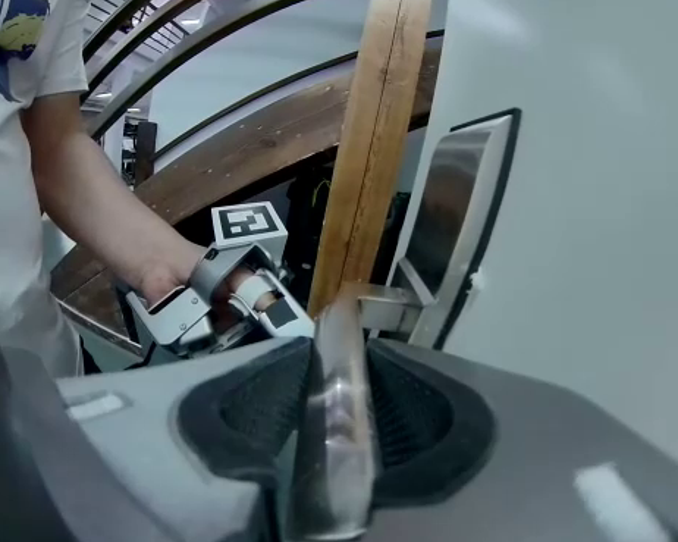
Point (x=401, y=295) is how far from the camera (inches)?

5.6 in.

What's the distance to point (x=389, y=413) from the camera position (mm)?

95 mm.

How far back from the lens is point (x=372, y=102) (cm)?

38.7 cm.

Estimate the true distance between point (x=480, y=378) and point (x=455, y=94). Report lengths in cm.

18.3 cm.

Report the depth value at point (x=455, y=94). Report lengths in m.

0.124 m.

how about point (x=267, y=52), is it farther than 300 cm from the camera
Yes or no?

No.

